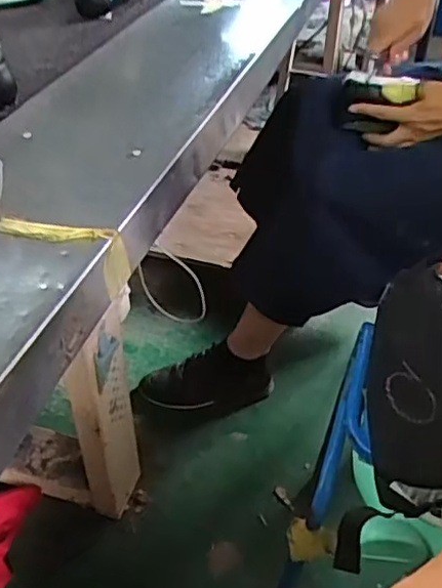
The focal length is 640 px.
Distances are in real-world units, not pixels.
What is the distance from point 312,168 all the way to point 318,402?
50.1 centimetres

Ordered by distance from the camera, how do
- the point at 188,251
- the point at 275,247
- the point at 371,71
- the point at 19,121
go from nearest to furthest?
the point at 19,121, the point at 371,71, the point at 275,247, the point at 188,251

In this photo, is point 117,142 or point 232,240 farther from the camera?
point 232,240

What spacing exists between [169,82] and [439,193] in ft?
1.365

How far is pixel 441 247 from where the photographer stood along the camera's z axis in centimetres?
100.0

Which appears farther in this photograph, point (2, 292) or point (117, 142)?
point (117, 142)

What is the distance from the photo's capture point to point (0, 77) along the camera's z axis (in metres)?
0.844

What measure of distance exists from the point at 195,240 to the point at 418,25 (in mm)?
693

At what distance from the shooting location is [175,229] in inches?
60.91

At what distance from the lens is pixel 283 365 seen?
1.393 m

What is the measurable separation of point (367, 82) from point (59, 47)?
48.6 cm

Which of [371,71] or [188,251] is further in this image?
[188,251]

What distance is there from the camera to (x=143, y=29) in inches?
37.70

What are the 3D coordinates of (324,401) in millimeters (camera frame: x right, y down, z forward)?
(212, 220, 1312)

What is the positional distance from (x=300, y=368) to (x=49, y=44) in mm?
798

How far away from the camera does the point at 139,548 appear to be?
1.073m

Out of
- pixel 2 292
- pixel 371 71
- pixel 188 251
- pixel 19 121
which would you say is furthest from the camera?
pixel 188 251

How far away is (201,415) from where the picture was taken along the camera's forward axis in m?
1.284

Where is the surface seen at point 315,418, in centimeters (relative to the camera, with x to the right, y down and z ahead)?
(18.9, 25.0, 128.0)

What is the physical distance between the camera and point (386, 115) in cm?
101.3

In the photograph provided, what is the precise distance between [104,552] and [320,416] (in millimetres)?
486

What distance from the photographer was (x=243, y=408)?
1.298 meters

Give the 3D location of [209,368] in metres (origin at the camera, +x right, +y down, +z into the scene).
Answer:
(-0.023, 0.149, 1.288)
